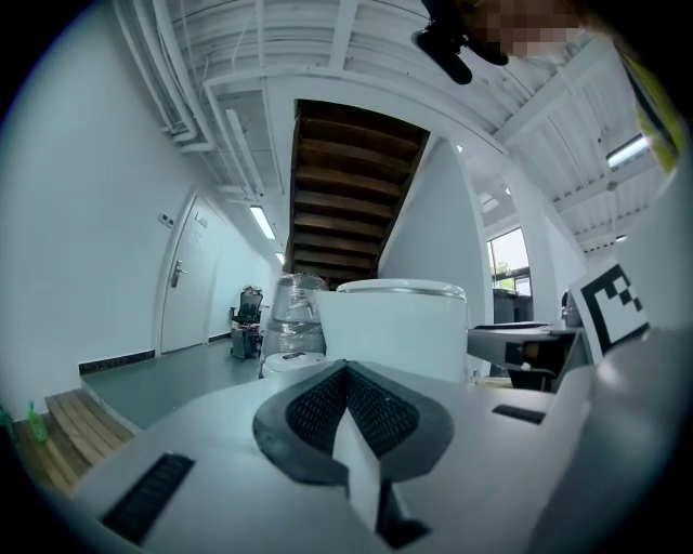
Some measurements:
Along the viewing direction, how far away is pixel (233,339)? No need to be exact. 2.0 meters
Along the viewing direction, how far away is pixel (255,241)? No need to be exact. 3.8 meters
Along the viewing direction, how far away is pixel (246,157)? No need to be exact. 1.4 meters
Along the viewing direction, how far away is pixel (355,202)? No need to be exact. 1.8 meters
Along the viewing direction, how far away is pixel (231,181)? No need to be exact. 1.9 meters
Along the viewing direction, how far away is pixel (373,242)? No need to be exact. 2.3 meters
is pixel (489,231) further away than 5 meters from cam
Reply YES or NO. NO
